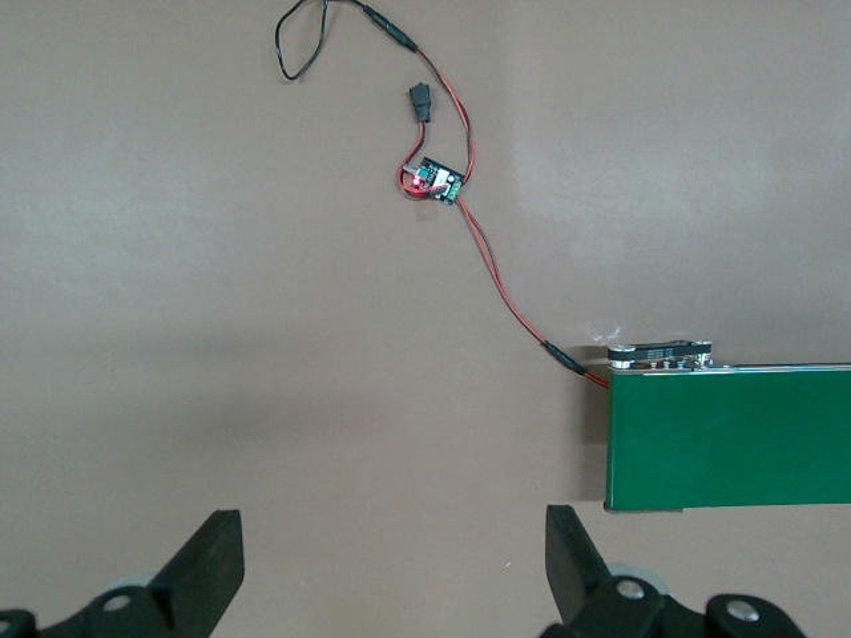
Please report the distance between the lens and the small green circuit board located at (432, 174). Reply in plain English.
About 55 cm.
